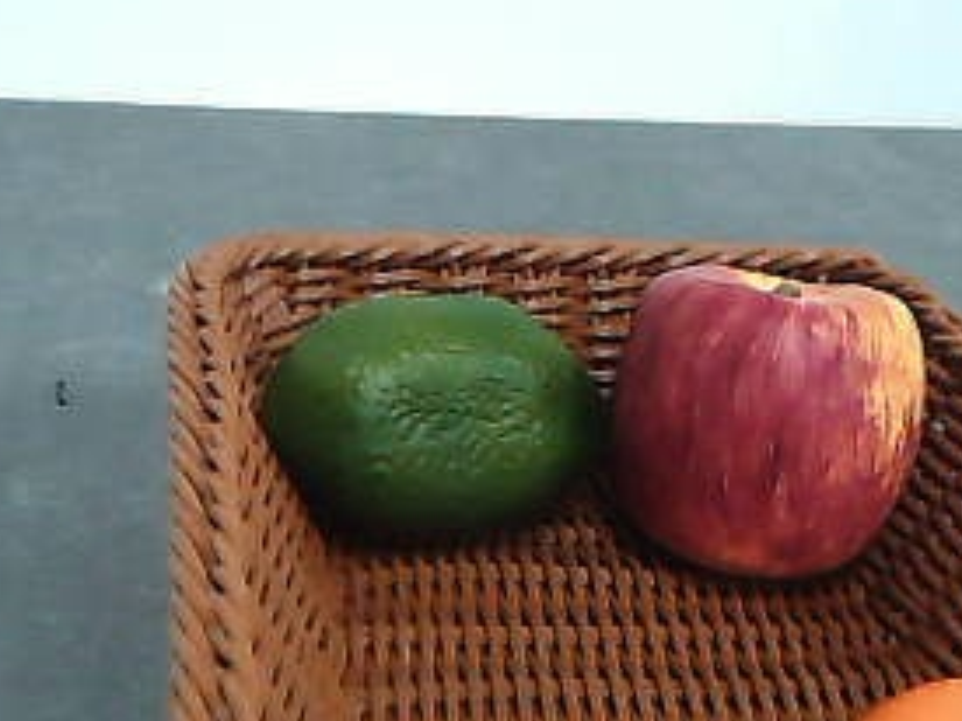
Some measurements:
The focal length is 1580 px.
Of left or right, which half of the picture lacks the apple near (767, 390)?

Left

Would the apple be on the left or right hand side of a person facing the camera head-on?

Left

